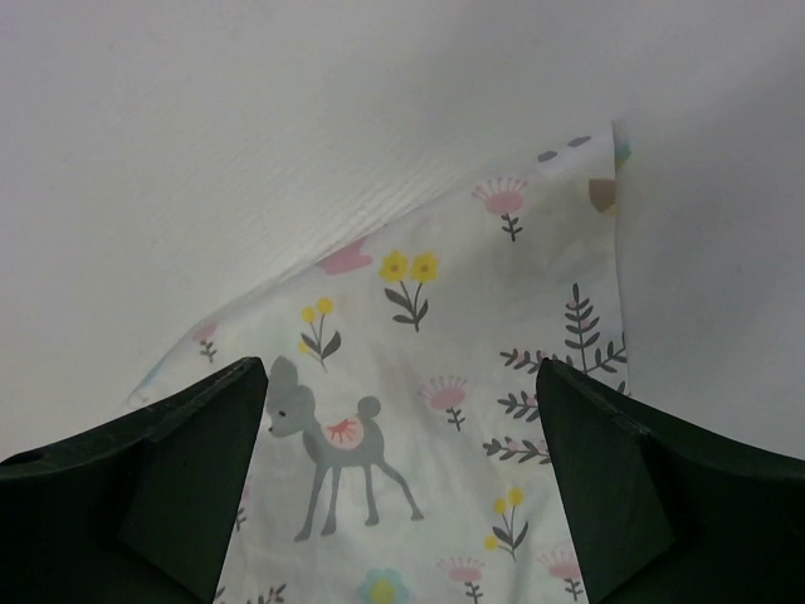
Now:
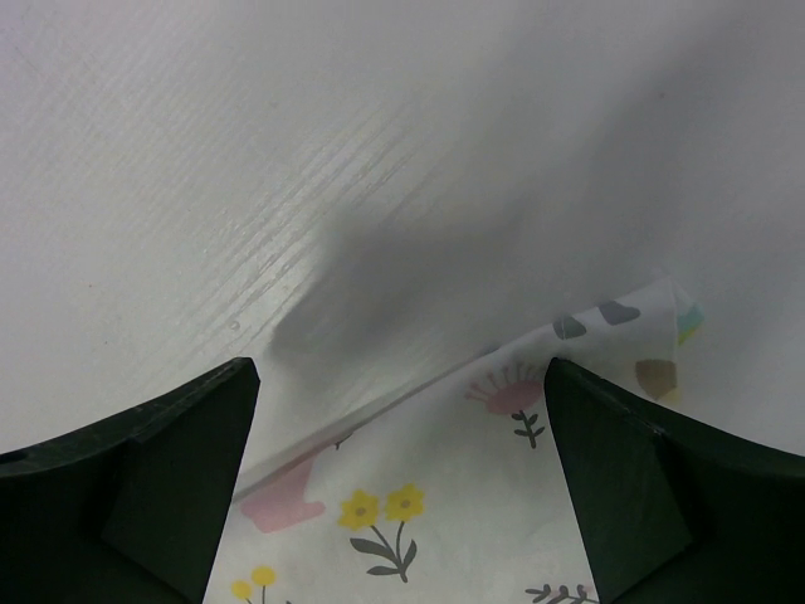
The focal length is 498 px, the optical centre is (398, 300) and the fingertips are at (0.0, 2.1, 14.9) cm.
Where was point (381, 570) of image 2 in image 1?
[402, 318]
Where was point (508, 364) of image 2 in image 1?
[502, 177]
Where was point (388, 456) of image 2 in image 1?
[416, 229]
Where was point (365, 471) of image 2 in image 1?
[401, 238]
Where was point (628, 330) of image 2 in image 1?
[583, 158]
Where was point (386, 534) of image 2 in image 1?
[409, 290]
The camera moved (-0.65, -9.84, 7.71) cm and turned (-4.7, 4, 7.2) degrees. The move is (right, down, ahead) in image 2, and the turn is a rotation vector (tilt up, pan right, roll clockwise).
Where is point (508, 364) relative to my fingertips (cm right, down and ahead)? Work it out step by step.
In image 1: (502, 177)
Lens distortion: small
Without the rotation = (502, 177) rotated by (4.7, -4, -7.2) degrees = (449, 124)
Disparity in y = 124 - 364 = -240 px
Pixels from centre = 124 - 300 = -176 px
Depth = (focal length × move down - pixels from centre × move ahead) / disparity = (498 × (-9.84) - (-176) × 7.71) / (-240) = (-4900.32 - (-1356.96)) / (-240) = -3543.36 / (-240) = 14.8 cm
Right of the camera = (x - centre x) × depth / focal length = (508 - 398) × 14.8 / 498 = 3.3 cm
Down from the camera = (y - centre y) × depth / focal length = (364 - 300) × 14.8 / 498 = 1.9 cm
Offset = (right, down, depth) - fingertips = (3.3, 1.9, 14.8) - (0.0, 2.1, 14.9) = (3.3, -0.2, -0.1) cm
Would the fingertips close on that exact spot? maybe
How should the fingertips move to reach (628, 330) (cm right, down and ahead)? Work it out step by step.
In image 1: (583, 158)
Lens distortion: small
Without the rotation = (583, 158) rotated by (4.7, -4, -7.2) degrees = (527, 96)
Disparity in y = 96 - 330 = -234 px
Pixels from centre = 96 - 300 = -204 px
Depth = (focal length × move down - pixels from centre × move ahead) / disparity = (498 × (-9.84) - (-204) × 7.71) / (-234) = (-4900.32 - (-1572.84)) / (-234) = -3327.48 / (-234) = 14.2 cm
Right of the camera = (x - centre x) × depth / focal length = (628 - 398) × 14.2 / 498 = 6.6 cm
Down from the camera = (y - centre y) × depth / focal length = (330 - 300) × 14.2 / 498 = 0.9 cm
Offset = (right, down, depth) - fingertips = (6.6, 0.9, 14.2) - (0.0, 2.1, 14.9) = (6.6, -1.2, -0.7) cm
Would the fingertips close on that exact spot? no
